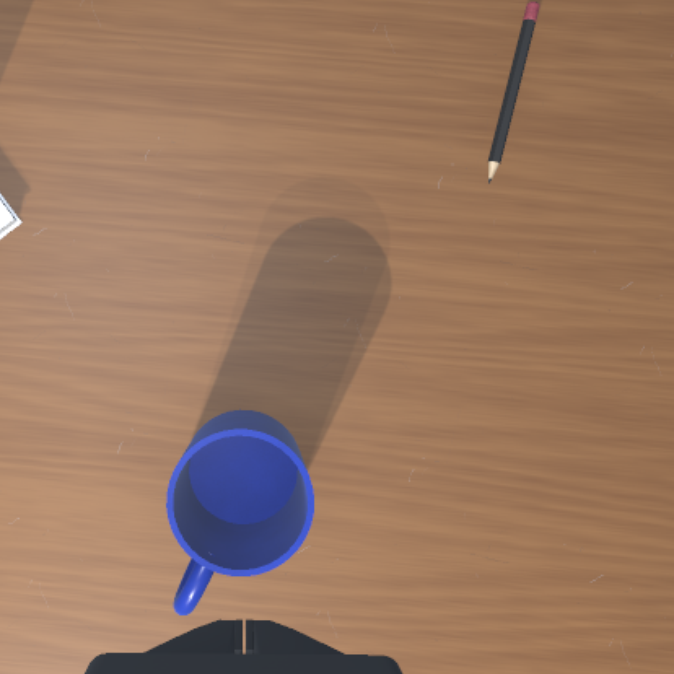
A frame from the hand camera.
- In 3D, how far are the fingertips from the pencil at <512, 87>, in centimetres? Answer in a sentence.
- The separation between the fingertips and the pencil at <512, 87> measures 35.1 centimetres.
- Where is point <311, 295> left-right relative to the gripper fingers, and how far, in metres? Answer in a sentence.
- The left/right gap between the gripper fingers and point <311, 295> measures 0.037 metres right.
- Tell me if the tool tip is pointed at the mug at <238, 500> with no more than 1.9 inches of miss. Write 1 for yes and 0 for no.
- 1
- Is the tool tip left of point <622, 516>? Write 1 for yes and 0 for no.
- 1
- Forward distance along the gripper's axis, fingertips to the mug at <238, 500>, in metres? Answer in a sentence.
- In the gripper's forward direction, the gap from the tips to the mug at <238, 500> measures 0.253 metres.
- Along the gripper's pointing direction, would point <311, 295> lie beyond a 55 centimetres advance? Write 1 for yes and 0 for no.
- 0
